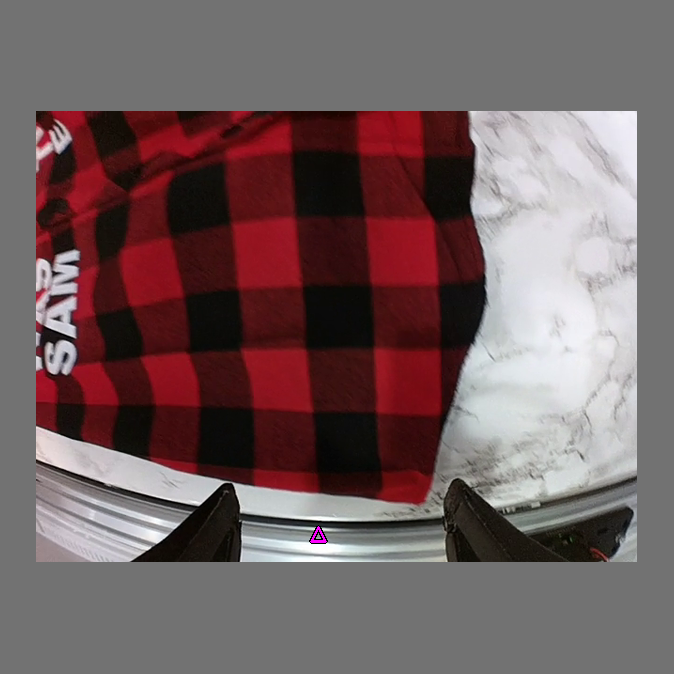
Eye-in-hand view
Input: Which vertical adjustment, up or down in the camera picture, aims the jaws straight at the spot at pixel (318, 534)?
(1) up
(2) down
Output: (2) down
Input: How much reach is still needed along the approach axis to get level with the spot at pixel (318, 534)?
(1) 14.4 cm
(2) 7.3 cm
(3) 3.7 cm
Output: (2) 7.3 cm
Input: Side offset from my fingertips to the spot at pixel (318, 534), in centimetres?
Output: 1.7 cm left.
